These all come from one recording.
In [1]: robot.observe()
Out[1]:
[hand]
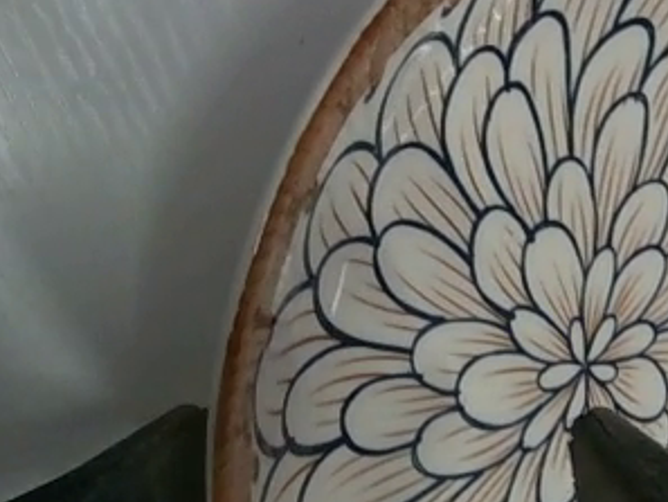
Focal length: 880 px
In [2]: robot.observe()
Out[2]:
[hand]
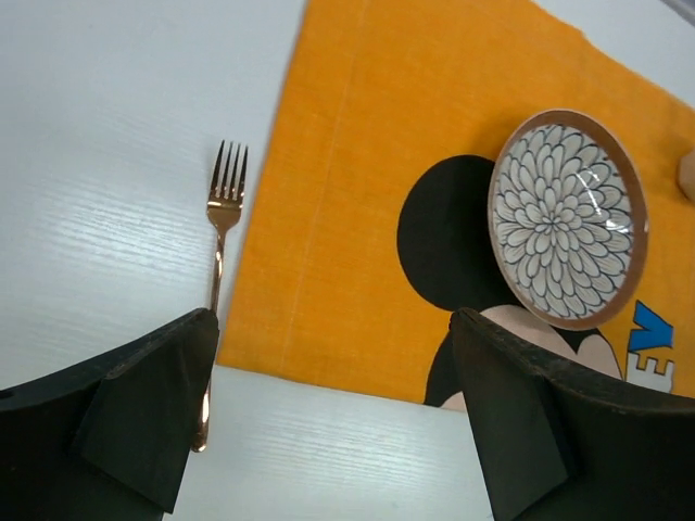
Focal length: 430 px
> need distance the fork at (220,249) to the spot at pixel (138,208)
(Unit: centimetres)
5.9
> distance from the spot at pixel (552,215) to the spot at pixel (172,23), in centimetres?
36.4
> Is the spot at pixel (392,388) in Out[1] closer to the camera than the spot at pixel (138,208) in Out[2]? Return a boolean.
True
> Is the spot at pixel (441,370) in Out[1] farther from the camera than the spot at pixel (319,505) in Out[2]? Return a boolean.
False
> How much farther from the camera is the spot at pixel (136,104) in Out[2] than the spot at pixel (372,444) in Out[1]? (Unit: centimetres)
10.9
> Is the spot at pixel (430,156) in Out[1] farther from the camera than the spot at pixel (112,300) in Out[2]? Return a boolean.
False
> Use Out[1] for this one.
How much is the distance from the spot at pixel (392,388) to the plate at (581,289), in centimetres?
5.4
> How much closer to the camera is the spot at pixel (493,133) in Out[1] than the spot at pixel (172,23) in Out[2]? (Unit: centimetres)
11.5
